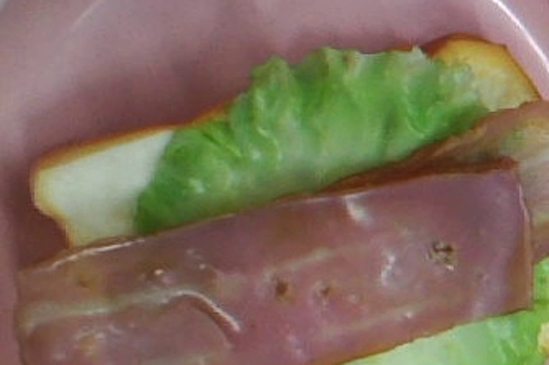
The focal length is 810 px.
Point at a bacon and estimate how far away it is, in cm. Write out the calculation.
Location: (142, 331)
Opposite edges: (23, 360), (530, 240)
Apparent span = √((530 - 23)² + (360 - 240)²) = 521 px
Actual span ≈ 12.5 cm
Distance = focal length × actual span / apparent span = 810 × 12.5 / 521 = 19.4 cm
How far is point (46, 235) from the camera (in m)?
0.201
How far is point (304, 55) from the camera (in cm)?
21.8
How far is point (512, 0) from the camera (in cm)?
22.3
